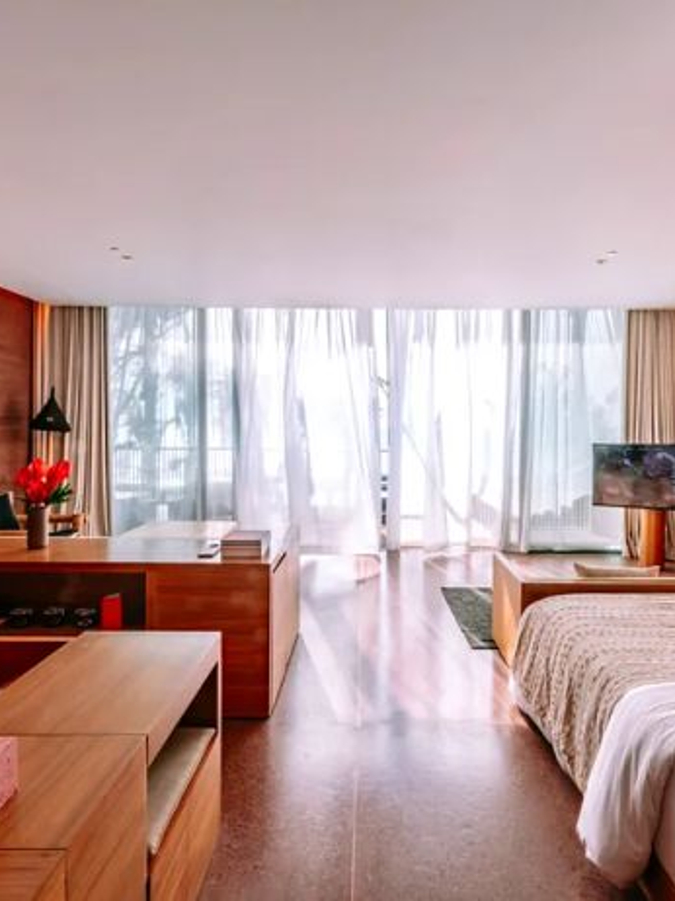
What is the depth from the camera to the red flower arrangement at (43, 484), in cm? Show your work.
Edge pixels: (14, 481), (70, 481)
Actual size across the line of sight ≈ 26.7 cm
Size in the image = 70 − 14 = 56 px
Focal length ≈ 680 px
Distance from the camera = focal length × actual size / size in the image = 680 × 26.7 / 56 = 324.2 cm
